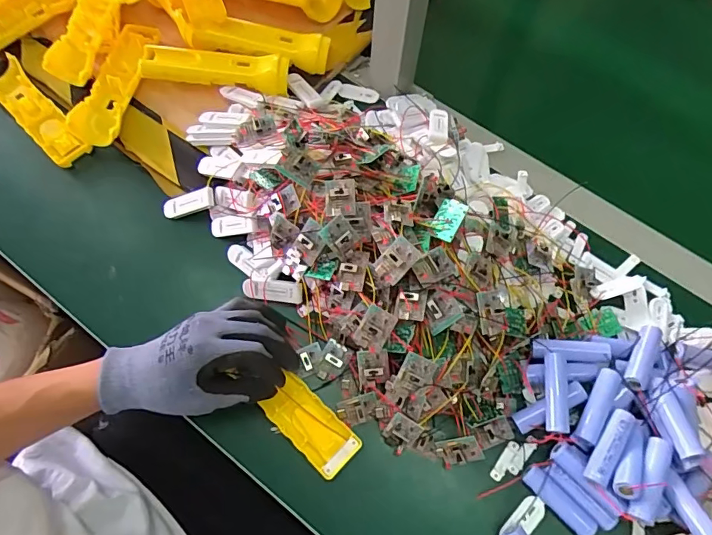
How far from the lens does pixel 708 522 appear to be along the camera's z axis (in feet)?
1.176

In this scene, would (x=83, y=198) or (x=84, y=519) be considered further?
(x=83, y=198)

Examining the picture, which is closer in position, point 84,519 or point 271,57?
point 84,519

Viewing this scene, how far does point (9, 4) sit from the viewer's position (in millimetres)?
536

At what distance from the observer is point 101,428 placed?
568mm

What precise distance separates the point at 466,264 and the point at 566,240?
14.5cm

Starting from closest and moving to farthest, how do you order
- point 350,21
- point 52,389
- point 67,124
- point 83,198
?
point 52,389 → point 67,124 → point 350,21 → point 83,198

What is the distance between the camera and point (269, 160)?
1.456 ft

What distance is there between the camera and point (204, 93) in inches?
21.03

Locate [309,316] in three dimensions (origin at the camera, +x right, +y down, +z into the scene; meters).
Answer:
(-0.045, 0.047, 0.463)

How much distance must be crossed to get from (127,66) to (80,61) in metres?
0.050

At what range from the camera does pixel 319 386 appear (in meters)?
0.439

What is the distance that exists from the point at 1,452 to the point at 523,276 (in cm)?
49.8

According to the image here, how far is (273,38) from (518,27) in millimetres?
584

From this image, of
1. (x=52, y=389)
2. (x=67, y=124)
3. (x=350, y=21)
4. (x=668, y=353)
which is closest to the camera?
(x=52, y=389)

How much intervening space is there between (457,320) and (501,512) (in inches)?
6.58

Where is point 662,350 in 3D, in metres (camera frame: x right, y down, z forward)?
(0.280, 0.075, 0.435)

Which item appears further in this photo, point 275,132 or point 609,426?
point 275,132

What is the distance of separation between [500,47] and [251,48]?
24.69 inches

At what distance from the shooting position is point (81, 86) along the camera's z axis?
0.528 metres

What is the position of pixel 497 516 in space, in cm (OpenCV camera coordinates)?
(12.0, 21.1, 40.4)

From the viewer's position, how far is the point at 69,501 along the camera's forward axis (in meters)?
0.455

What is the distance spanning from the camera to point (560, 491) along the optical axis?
40.2 centimetres
